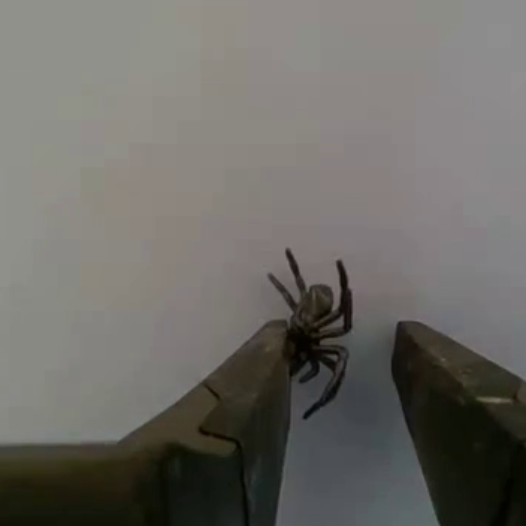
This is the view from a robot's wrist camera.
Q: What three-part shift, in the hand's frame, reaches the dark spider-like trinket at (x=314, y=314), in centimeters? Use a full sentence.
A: The arm brings its fingertips to the dark spider-like trinket at (x=314, y=314) by translating the gripper 0.6 cm left, 1.3 cm up and 0.8 cm back.
